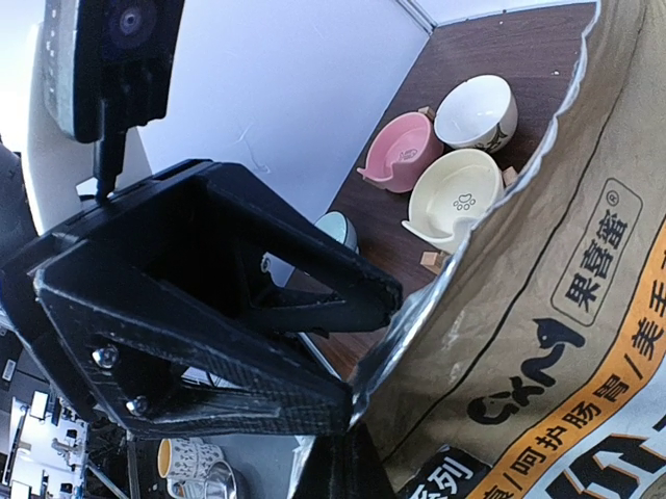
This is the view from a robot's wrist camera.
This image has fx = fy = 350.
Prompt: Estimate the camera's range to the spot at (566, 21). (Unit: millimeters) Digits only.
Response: 396

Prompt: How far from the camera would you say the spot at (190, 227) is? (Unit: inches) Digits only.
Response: 4.6

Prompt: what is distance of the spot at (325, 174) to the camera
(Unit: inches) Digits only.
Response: 29.1

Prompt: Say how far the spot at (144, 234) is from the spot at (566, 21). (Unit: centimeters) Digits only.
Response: 62.5

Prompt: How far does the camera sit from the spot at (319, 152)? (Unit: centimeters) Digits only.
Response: 71.9

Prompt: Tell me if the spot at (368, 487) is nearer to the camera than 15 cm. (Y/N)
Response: Y

